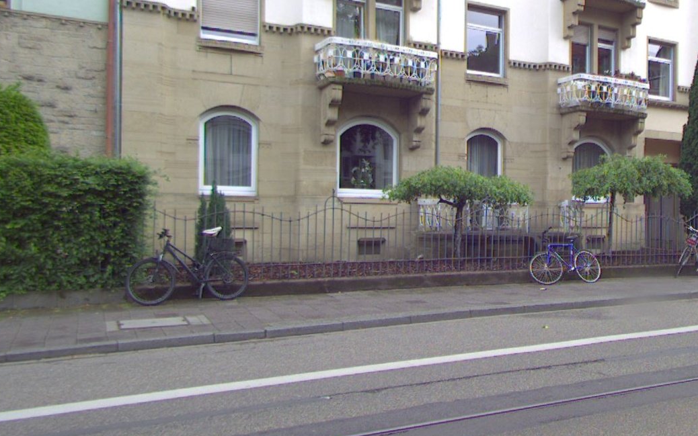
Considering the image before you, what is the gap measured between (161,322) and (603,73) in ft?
50.4

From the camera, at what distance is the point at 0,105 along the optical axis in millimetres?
10911

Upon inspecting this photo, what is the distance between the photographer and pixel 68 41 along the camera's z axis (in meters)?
15.6

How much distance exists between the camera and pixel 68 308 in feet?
32.3

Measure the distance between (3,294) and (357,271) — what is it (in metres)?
5.37

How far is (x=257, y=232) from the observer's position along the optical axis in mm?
17154

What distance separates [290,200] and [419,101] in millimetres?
4140

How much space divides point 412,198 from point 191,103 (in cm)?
603

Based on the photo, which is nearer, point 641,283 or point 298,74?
point 641,283

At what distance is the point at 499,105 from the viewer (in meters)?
19.7

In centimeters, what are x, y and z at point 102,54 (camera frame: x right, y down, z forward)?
(-531, -349, 1573)

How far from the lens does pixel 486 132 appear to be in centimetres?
1976

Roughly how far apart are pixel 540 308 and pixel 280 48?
10.2 meters

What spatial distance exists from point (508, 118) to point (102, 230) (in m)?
13.0

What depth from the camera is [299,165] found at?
17127mm

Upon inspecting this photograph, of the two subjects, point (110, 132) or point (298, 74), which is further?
point (298, 74)

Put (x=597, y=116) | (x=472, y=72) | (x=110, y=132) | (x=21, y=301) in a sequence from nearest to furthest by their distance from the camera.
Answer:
1. (x=21, y=301)
2. (x=110, y=132)
3. (x=472, y=72)
4. (x=597, y=116)

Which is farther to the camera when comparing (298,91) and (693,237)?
(298,91)

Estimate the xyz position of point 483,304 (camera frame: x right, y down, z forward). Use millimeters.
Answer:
(2019, 1255, 9750)

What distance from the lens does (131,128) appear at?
15.9m

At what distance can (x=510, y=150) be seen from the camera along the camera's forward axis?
19849 mm

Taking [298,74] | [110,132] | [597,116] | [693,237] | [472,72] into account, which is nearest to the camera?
[693,237]

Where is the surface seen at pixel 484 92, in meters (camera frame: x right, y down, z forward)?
(4.05, -3.63, 19.43)
